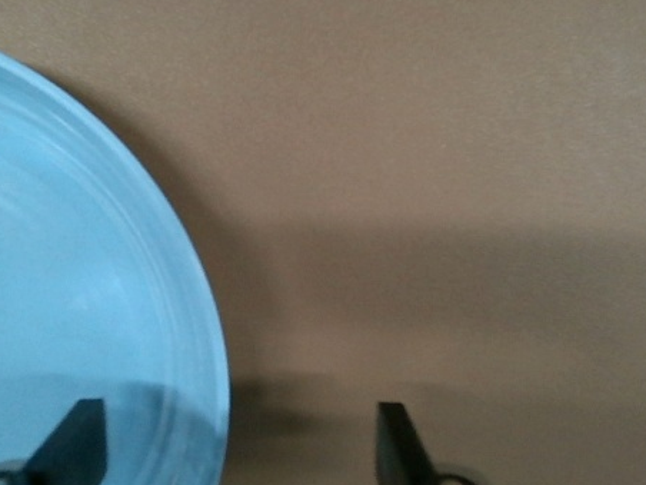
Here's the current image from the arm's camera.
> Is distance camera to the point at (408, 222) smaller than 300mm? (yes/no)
yes
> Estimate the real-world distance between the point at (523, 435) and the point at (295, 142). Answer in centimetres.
approx 12.0cm
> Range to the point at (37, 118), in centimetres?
It's about 14.7cm away.
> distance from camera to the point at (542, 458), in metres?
That's 0.188m.
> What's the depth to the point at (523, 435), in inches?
Its depth is about 7.3in.
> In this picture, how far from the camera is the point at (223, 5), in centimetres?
Somewhere near 15.6cm.
